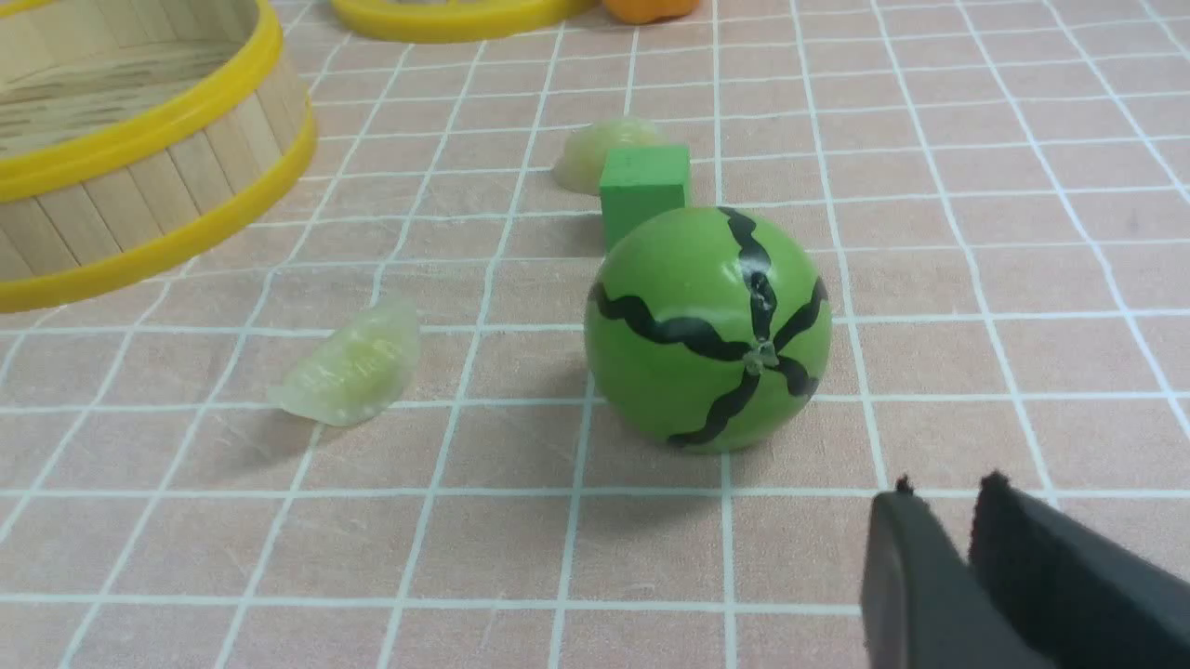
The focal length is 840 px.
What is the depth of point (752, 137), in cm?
42.4
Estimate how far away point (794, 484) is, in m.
0.273
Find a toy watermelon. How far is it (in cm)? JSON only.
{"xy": [707, 326], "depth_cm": 23.3}
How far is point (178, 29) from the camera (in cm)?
49.3
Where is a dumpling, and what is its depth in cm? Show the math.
Pixel: (349, 366)
Opposite edges: (329, 337), (386, 407)
Size in the image = √((386 - 329)² + (407 - 337)²) = 90 px
Actual size ≈ 3.4 cm
Depth = focal length · actual size / size in the image = 840 · 3.4 / 90 = 31.7 cm
